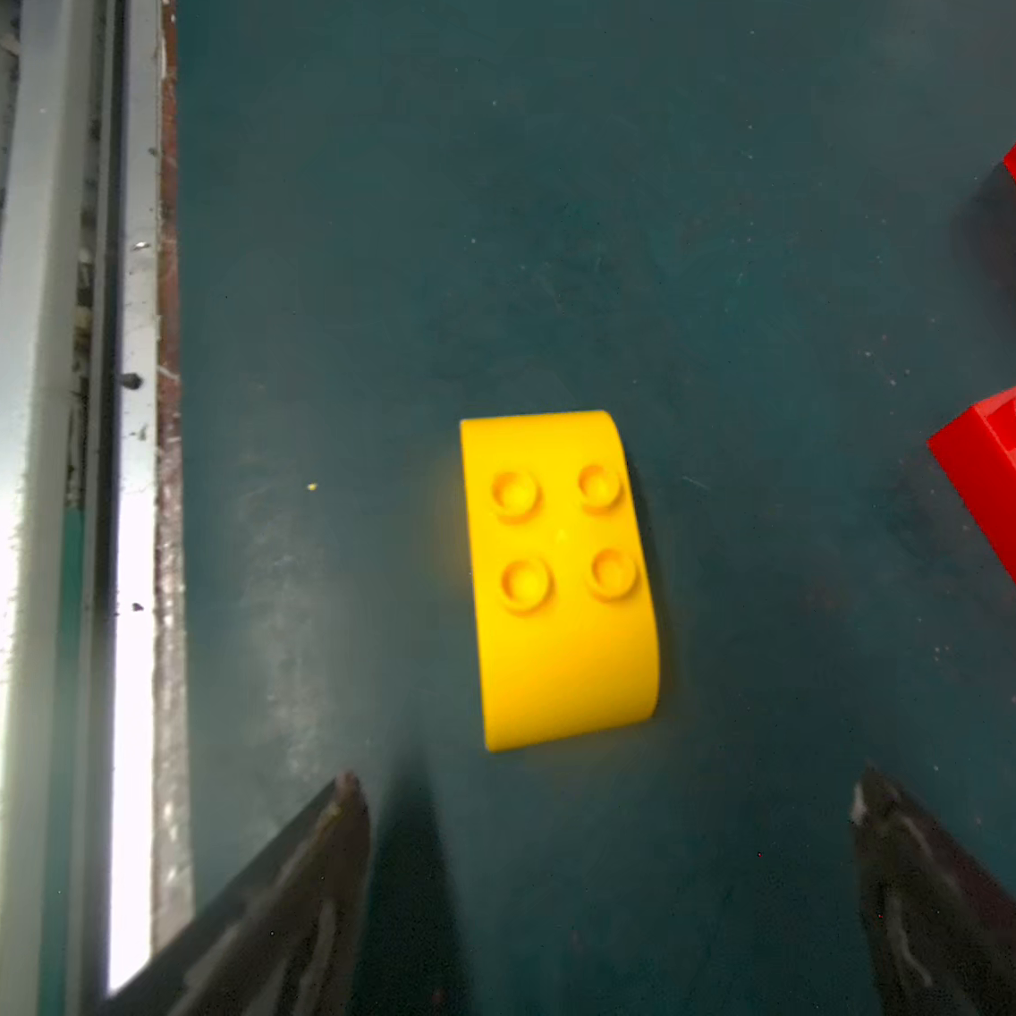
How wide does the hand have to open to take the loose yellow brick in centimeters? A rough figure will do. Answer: Somewhere near 3 cm.
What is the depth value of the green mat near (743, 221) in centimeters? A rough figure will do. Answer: 18 cm or so.
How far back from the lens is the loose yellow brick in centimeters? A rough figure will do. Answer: Its depth is about 11 cm.
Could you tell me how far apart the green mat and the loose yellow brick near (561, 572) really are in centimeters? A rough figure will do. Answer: Around 13 cm, point to point.
